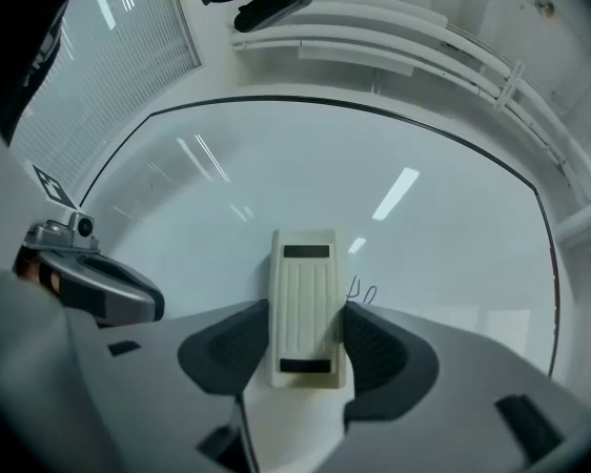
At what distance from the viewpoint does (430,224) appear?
147 mm

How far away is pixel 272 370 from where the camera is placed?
0.092m

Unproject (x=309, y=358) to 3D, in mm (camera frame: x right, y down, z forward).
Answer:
(8, 81, 92)

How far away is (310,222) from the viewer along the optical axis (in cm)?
16.5

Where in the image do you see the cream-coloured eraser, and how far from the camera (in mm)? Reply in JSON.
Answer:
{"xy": [304, 281], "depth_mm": 103}

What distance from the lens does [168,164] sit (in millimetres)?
236

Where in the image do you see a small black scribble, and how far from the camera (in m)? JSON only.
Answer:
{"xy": [364, 292], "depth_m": 0.135}

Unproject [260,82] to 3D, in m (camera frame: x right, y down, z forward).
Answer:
(-0.316, -1.270, 0.974)

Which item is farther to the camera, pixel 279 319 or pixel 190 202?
pixel 190 202

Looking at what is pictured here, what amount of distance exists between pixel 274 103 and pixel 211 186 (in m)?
0.222

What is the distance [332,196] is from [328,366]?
158 mm

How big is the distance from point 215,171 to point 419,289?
0.954 ft

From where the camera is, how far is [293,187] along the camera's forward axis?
0.182 meters

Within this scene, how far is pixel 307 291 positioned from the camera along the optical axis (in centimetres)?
10.1

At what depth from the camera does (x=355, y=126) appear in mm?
211

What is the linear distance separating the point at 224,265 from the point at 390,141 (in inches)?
11.10

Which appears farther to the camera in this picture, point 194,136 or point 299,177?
point 194,136

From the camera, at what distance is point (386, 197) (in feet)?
0.539

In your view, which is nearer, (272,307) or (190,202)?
(272,307)
